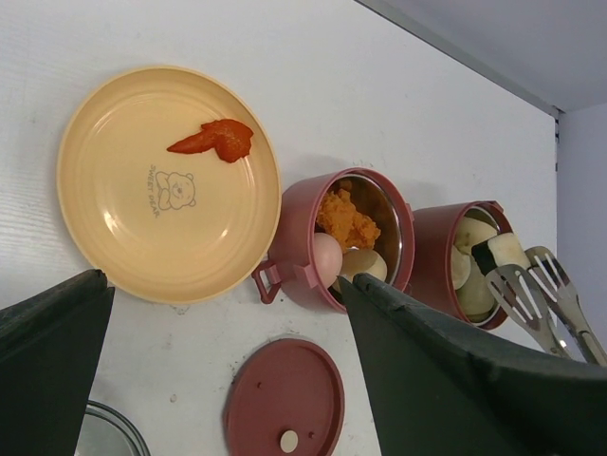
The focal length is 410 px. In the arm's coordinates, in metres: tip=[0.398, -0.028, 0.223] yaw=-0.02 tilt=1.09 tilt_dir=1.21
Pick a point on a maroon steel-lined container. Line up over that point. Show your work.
Maroon steel-lined container: pixel (430, 289)
Where the gripper would land: (96, 276)
Error right in the picture ≈ 0.315 m
Error up in the picture ≈ -0.011 m
Picture right, in the arm's axes = (cos(yaw), sin(yaw)) = (cos(-0.02), sin(-0.02)) = (1.000, -0.020)
Picture up, in the arm's axes = (-sin(yaw), cos(yaw)) = (0.020, 1.000)
Move = error right × picture right + error up × picture up = 0.315 × (1.000, -0.020) + (-0.011) × (0.020, 1.000) = (0.315, -0.017) m
Target = tip + move = (0.398, -0.028) + (0.315, -0.017) = (0.713, -0.045) m
Length of the move = √(0.315² + (-0.017)²) = 0.315 m
Lined up already (within 0.02 m)? 0.315 ≥ 0.02, so no
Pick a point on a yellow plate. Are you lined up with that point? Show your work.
Yellow plate: pixel (170, 214)
Where the gripper would land: (96, 276)
Error right in the picture ≈ 0.059 m
Error up in the picture ≈ 0.054 m
Picture right, in the arm's axes = (cos(yaw), sin(yaw)) = (cos(-0.02), sin(-0.02)) = (1.000, -0.020)
Picture up, in the arm's axes = (-sin(yaw), cos(yaw)) = (0.020, 1.000)
Move = error right × picture right + error up × picture up = 0.059 × (1.000, -0.020) + 0.054 × (0.020, 1.000) = (0.060, 0.053) m
Target = tip + move = (0.398, -0.028) + (0.060, 0.053) = (0.458, 0.025) m
Length of the move = √(0.060² + 0.053²) = 0.080 m
Lined up (within 0.02 m)? 0.080 ≥ 0.02, so no
